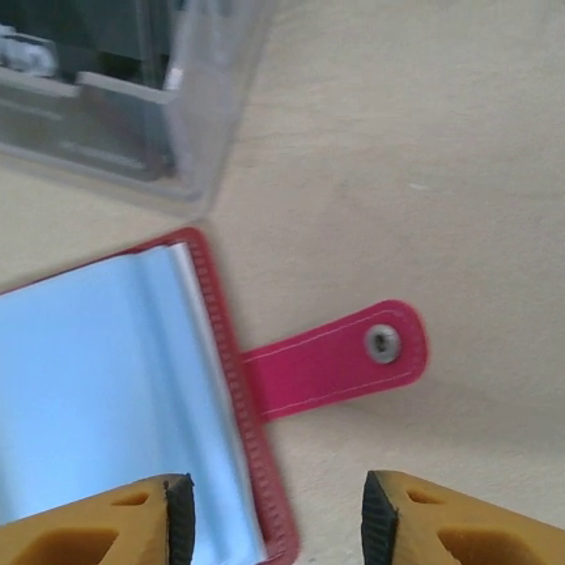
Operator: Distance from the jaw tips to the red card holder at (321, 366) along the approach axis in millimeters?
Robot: about 59 mm
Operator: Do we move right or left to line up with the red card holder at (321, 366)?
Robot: right
